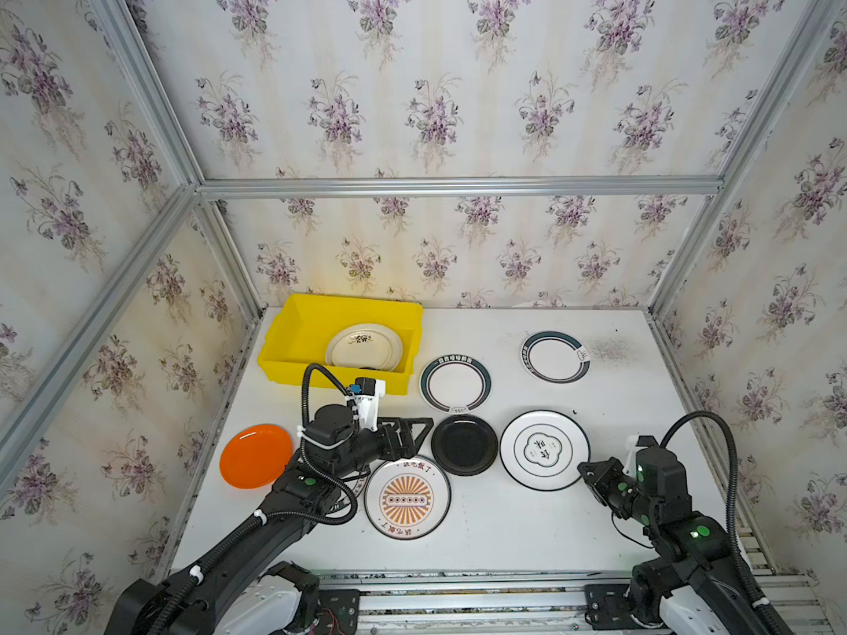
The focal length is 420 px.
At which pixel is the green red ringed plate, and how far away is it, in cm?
(452, 382), 106.9 cm
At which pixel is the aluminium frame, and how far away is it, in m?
(192, 188), 0.925 m
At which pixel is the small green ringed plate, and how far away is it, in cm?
(558, 357), 114.2 cm
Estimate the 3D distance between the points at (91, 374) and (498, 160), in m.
0.906
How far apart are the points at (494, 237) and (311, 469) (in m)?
0.774
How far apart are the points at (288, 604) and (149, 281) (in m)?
0.659
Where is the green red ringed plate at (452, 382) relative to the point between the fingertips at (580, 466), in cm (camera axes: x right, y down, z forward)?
-24.5, -14.4, 24.4
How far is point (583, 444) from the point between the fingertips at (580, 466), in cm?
4.5
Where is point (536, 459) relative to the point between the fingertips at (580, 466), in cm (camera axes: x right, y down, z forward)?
-7.9, -0.6, 3.0
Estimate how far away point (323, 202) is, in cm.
107.2
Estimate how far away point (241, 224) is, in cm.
110.9
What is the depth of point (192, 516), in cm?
85.6
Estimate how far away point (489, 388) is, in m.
1.048
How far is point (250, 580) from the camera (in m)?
0.491
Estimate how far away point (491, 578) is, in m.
0.801
